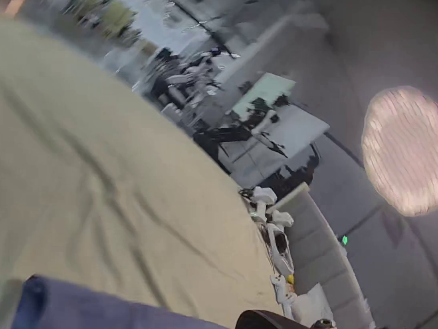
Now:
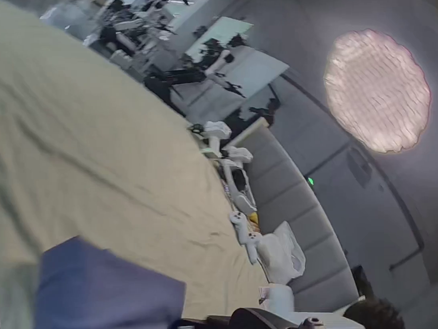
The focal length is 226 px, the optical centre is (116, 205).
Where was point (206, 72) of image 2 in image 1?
[252, 131]
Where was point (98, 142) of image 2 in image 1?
[183, 211]
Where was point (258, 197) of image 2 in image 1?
[296, 260]
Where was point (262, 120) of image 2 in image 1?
[304, 184]
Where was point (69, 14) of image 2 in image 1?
[121, 61]
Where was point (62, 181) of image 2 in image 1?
[167, 246]
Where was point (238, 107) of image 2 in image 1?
[280, 166]
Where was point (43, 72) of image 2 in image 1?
[137, 141]
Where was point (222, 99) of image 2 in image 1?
[265, 158]
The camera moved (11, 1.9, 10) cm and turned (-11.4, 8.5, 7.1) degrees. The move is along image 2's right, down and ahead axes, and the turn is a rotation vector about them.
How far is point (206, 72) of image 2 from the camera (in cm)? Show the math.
Match in image 1: (252, 131)
Lens distortion: too large to triangulate
Depth ≈ 228.9 cm
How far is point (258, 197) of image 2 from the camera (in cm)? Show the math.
Match in image 1: (296, 260)
Lens distortion: too large to triangulate
Depth ≈ 106.6 cm
